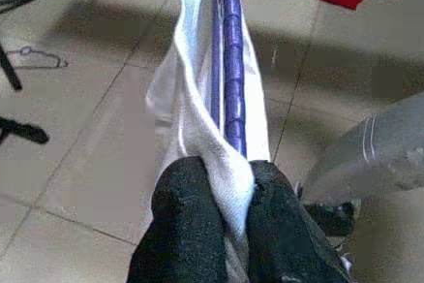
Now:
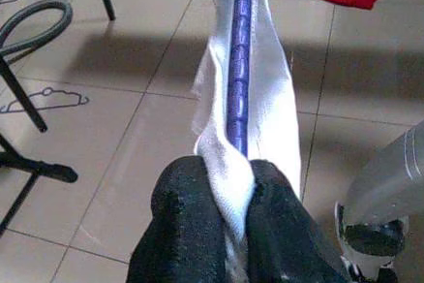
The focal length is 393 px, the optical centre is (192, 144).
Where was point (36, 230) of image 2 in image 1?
[1, 187]
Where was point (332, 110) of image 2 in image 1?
[306, 102]
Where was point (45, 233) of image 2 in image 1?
[9, 191]
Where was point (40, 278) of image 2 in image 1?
[0, 235]
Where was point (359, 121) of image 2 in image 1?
[330, 116]
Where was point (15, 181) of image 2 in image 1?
out of view
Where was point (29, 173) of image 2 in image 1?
out of view
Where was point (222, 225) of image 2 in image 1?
on the gripper
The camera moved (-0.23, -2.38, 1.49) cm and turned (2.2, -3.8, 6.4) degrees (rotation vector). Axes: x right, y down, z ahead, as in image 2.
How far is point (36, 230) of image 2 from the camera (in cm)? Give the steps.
Same point in image 1: (1, 187)
Lens distortion: small
Corrected for the turn = (1, 187) rotated by (-2.2, 3.8, -6.4) degrees = (38, 220)
Shift in y = 220 - 230 = -10 px
Pixels from centre = 220 - 144 = 76 px
Depth = (focal length * move down - pixels from centre * move ahead) / shift = (393 * (-2.38) - 76 * 1.49) / (-10) = (-935.34 - 113.24) / (-10) = -1048.58 / (-10) = 104.9 cm
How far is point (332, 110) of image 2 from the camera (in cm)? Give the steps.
Same point in image 1: (306, 102)
Lens distortion: small
Corrected for the turn = (306, 102) rotated by (-2.2, 3.8, -6.4) degrees = (330, 102)
Shift in y = 102 - 110 = -8 px, too small to triangulate
Estimated depth ≈ 114.1 cm
